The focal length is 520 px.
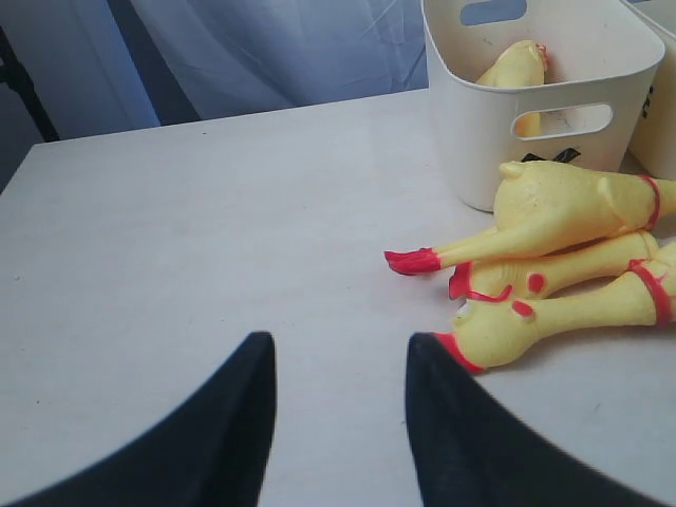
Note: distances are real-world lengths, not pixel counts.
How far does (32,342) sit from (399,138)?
0.441m

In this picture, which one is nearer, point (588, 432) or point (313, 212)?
point (588, 432)

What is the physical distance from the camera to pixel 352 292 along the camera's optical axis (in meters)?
0.470

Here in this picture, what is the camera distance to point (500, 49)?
2.070 feet

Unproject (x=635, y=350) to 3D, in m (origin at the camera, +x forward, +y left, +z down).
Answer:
(0.395, -0.225, 0.090)

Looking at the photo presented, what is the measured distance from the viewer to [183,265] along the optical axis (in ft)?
1.715

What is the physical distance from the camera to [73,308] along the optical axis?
0.499m

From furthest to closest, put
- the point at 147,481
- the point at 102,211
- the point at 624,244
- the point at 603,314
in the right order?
the point at 102,211
the point at 624,244
the point at 603,314
the point at 147,481

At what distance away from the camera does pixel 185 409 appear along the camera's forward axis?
8.3 centimetres

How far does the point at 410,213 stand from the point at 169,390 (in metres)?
0.280

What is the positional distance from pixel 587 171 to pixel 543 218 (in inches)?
2.41

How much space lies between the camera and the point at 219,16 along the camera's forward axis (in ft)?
2.858

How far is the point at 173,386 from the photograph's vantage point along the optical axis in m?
0.423

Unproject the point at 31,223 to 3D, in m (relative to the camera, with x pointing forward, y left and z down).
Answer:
(0.605, 0.351, -0.007)

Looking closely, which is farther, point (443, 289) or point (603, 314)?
point (443, 289)

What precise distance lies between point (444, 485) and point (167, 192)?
1.896 feet

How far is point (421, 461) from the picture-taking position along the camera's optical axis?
104 mm

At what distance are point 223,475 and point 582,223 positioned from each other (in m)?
0.397

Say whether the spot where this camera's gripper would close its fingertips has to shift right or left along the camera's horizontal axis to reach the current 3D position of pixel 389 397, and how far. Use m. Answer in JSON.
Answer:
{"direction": "right", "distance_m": 0.038}

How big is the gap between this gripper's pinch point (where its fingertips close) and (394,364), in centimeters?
30.4

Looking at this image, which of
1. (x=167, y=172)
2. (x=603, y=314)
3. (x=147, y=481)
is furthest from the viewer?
(x=167, y=172)

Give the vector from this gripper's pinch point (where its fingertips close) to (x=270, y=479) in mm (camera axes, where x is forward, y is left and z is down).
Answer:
(241, 47, 139)

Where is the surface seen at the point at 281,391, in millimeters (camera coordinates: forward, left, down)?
(407, 43, 126)

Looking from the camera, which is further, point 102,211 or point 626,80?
point 102,211

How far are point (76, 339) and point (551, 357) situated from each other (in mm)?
404

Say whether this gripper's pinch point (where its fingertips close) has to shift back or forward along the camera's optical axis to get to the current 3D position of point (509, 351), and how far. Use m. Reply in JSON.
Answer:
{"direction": "forward", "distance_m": 0.263}

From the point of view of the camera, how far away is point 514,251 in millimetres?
410
